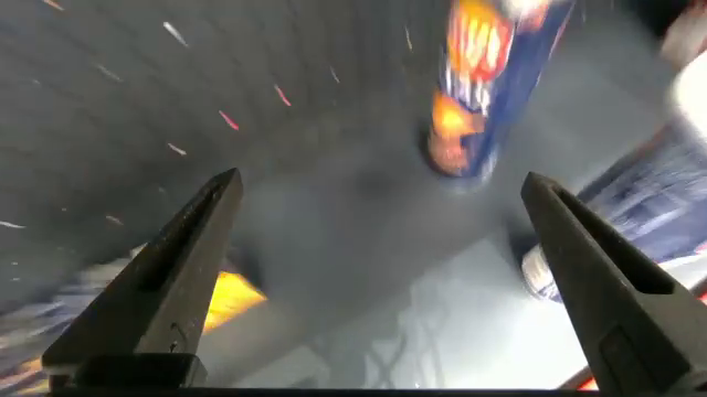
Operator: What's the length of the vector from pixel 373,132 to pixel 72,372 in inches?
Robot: The actual distance between pixel 373,132 and pixel 72,372 is close to 13.6 in.
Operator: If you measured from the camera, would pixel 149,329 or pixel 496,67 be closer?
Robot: Out of pixel 149,329 and pixel 496,67, closest to the camera is pixel 149,329.
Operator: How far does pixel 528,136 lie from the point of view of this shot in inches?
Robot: Pixel 528,136 appears at a camera distance of 15.3 in.
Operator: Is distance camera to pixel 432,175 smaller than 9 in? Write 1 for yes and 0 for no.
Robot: 0
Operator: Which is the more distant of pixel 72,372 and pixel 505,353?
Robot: Of pixel 72,372 and pixel 505,353, the one with the larger depth is pixel 505,353.
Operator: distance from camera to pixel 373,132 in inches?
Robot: By my estimate, pixel 373,132 is 15.1 in from the camera.
